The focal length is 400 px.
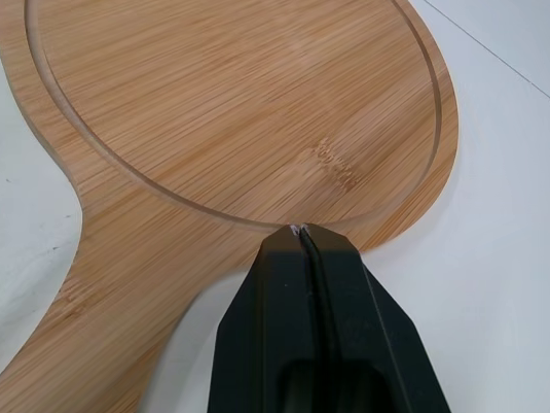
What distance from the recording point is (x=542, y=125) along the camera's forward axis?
0.719ft

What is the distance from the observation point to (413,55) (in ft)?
0.629

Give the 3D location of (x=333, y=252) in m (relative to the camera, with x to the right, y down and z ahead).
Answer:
(0.011, 0.009, 0.076)

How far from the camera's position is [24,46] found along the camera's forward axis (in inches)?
4.91

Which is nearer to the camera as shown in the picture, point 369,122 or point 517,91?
point 369,122

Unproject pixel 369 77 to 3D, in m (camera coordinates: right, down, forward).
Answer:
(0.041, -0.055, 0.173)

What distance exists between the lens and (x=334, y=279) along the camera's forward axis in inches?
2.74

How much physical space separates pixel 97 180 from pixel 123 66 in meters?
0.044

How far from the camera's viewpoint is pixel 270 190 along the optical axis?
0.132m

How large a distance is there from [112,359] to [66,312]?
0.016m

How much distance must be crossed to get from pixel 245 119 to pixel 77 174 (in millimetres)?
58

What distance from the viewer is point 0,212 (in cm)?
11.0

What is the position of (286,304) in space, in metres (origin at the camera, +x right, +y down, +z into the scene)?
(0.002, 0.016, 0.065)

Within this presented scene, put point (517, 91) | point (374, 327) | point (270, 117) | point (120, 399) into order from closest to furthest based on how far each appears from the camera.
point (374, 327), point (120, 399), point (270, 117), point (517, 91)

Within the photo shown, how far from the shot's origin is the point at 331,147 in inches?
5.85

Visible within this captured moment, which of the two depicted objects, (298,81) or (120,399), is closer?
(120,399)

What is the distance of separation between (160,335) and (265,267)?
0.142 ft

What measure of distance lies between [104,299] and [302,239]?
2.08 inches

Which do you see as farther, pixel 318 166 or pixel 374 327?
pixel 318 166

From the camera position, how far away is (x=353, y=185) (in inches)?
5.69

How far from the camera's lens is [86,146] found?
0.115 metres

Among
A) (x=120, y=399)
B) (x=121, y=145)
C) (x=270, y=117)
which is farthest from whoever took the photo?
(x=270, y=117)

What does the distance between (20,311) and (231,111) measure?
0.087 m
